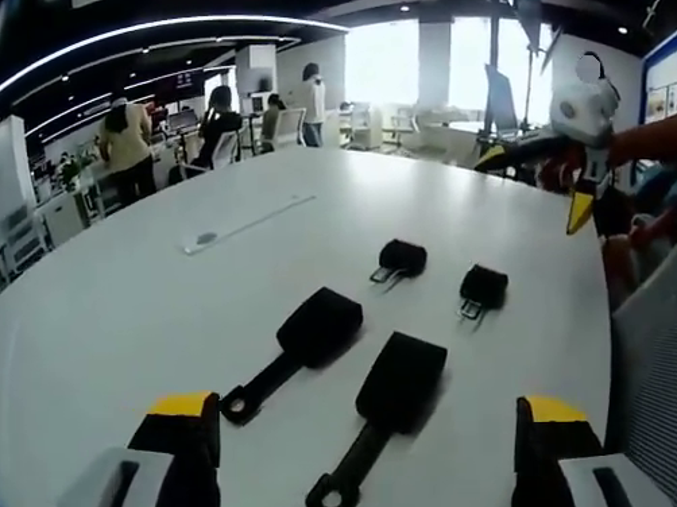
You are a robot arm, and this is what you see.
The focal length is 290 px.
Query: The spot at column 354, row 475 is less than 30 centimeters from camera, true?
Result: yes
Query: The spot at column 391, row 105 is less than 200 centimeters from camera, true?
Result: no
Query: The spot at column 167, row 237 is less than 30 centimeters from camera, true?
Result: no
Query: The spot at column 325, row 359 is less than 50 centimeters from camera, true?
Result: yes
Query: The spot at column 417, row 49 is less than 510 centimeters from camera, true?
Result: yes
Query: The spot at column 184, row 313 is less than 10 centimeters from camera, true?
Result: no
